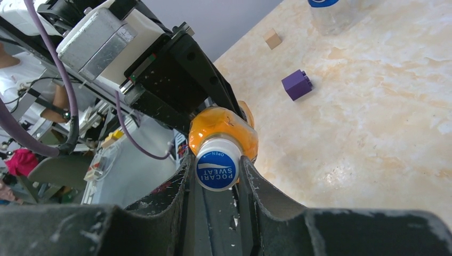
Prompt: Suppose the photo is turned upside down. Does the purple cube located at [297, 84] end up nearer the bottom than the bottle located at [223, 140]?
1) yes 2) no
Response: 1

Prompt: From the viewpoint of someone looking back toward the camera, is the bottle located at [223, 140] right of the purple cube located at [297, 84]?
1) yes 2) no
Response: 1

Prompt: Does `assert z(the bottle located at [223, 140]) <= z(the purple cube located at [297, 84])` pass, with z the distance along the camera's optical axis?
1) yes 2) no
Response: 1

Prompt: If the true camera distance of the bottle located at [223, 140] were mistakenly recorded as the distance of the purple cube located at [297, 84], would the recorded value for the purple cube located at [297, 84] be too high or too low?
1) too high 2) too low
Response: 2

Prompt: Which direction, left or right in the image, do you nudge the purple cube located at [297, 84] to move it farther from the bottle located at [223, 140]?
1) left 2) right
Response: 2

